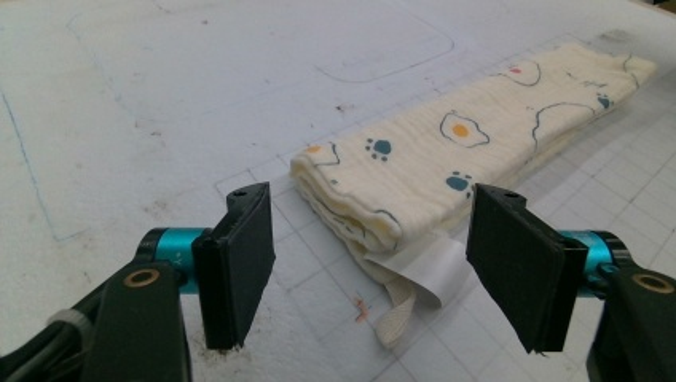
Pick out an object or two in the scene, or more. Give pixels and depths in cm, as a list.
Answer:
- small white label [426,265]: 14.9 cm
- cloth [447,152]: 18.7 cm

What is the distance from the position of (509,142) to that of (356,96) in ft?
0.351

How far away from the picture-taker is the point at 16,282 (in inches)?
5.45

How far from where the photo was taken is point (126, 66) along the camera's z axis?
240 millimetres

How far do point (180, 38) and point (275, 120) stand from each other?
0.123 metres

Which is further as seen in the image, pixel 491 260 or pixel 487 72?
pixel 487 72

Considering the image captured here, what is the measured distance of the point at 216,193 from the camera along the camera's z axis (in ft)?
0.585

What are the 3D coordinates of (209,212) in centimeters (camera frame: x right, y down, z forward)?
(-6.3, 1.1, 17.0)

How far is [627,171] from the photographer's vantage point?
0.229m

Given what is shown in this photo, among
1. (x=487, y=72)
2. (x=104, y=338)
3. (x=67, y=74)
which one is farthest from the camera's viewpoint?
(x=487, y=72)

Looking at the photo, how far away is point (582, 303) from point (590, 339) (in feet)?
0.057

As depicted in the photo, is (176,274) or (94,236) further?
(94,236)

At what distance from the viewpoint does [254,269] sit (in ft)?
0.279

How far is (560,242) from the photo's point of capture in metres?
0.072

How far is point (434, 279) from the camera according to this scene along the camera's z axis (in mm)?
146

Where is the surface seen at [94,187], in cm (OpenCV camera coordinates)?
(-12.2, -0.2, 17.2)

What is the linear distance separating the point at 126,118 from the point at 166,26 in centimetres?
11.9

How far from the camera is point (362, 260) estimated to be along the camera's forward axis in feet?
0.511
